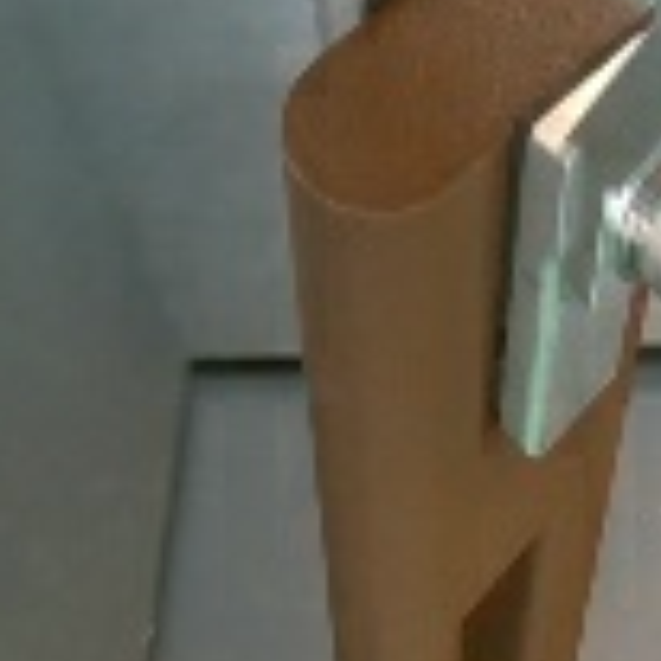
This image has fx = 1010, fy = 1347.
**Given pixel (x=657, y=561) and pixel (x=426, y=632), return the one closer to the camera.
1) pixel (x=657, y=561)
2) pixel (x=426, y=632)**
2

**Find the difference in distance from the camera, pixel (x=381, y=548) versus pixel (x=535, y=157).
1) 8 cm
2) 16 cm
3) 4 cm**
3

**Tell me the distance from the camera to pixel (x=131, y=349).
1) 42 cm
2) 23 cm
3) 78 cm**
1

